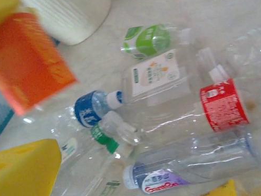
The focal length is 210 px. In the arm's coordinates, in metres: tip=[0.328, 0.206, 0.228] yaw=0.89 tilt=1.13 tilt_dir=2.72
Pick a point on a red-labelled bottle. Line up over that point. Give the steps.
Red-labelled bottle: pixel (222, 104)
Spot straight below the gripper: (245, 188)
Offset right in the image ≈ 0.002 m
Offset up in the image ≈ 0.084 m
Image right, in the arm's axes = (cos(yaw), sin(yaw)) = (cos(0.89), sin(0.89)) = (0.629, 0.777)
Image up, in the arm's axes = (-sin(yaw), cos(yaw)) = (-0.777, 0.629)
Move = offset right × image right + offset up × image up = 0.002 × (0.629, 0.777) + 0.084 × (-0.777, 0.629) = (-0.064, 0.054) m
Goal = tip + move = (0.328, 0.206) + (-0.064, 0.054) = (0.264, 0.260) m
Length of the move = √((-0.064)² + 0.054²) = 0.084 m
Lined up already (within 0.02 m)? 0.084 ≥ 0.02, so no
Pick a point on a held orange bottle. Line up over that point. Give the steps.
Held orange bottle: pixel (27, 64)
Spot straight below the gripper: (245, 188)
Offset right in the image ≈ -0.116 m
Offset up in the image ≈ 0.076 m
Image right, in the arm's axes = (cos(yaw), sin(yaw)) = (cos(0.89), sin(0.89)) = (0.629, 0.777)
Image up, in the arm's axes = (-sin(yaw), cos(yaw)) = (-0.777, 0.629)
Move = offset right × image right + offset up × image up = -0.116 × (0.629, 0.777) + 0.076 × (-0.777, 0.629) = (-0.132, -0.042) m
Goal = tip + move = (0.328, 0.206) + (-0.132, -0.042) = (0.196, 0.164) m
Length of the move = √((-0.132)² + (-0.042)²) = 0.139 m
Lined up already (within 0.02 m)? 0.139 ≥ 0.02, so no
